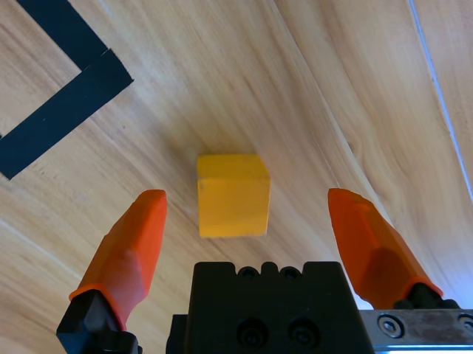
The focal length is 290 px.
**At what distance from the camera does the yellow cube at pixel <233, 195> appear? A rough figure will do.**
Estimated at 16 cm.

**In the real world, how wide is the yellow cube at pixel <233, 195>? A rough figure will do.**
Something like 4 cm.

